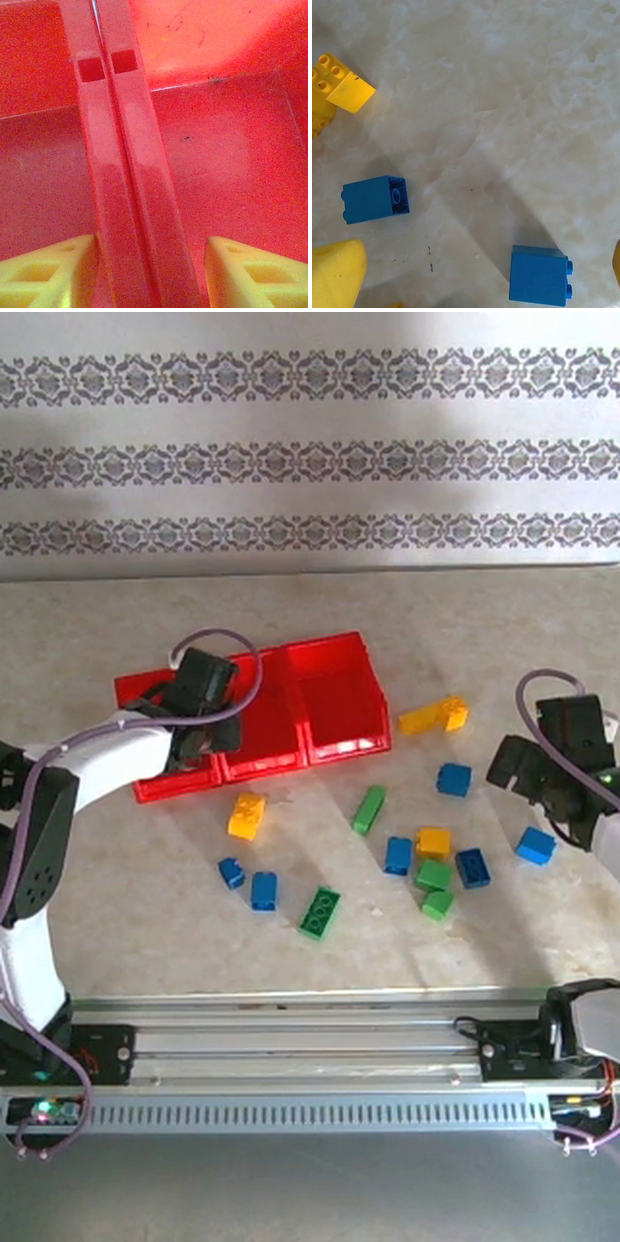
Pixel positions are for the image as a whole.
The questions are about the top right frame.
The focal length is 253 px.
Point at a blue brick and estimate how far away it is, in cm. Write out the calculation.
Pixel: (540, 276)
Opposite edges: (510, 273), (567, 278)
Apparent span = √((567 − 510)² + (278 − 273)²) = 57 px
Physical span ≈ 3.8 cm
Distance = focal length × physical span ÷ apparent span = 253 × 3.8 ÷ 57 = 16.9 cm
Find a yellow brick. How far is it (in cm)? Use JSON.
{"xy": [325, 96], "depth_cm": 20.7}
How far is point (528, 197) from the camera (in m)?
0.212
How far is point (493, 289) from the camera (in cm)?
20.4
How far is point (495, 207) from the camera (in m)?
0.214
